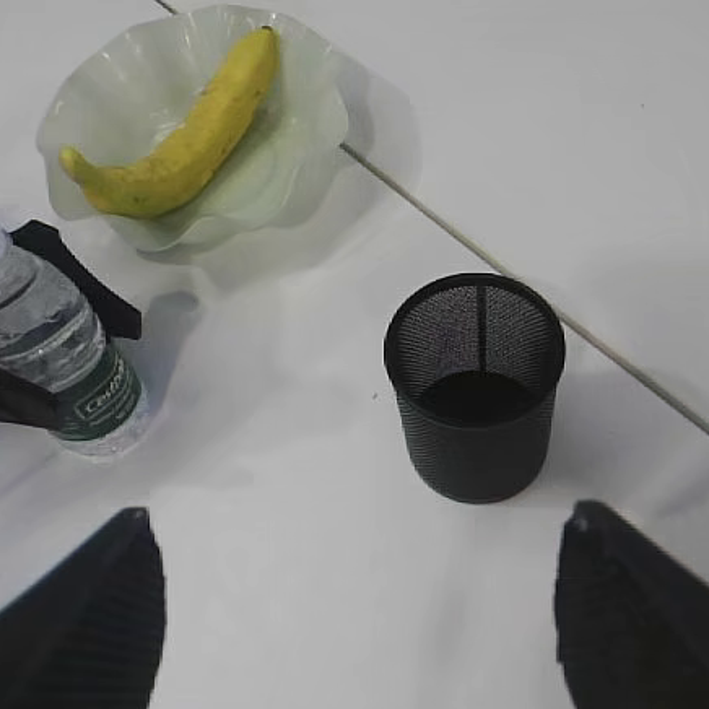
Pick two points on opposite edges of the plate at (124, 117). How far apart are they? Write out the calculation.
Real size ≈ 20.2 cm
Edge pixels: (46, 167), (339, 91)
Size in pixels = √((339 − 46)² + (167 − 91)²) = 303 px
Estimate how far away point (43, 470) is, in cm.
49.0
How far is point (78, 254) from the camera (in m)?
0.58
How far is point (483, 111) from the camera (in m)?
0.59
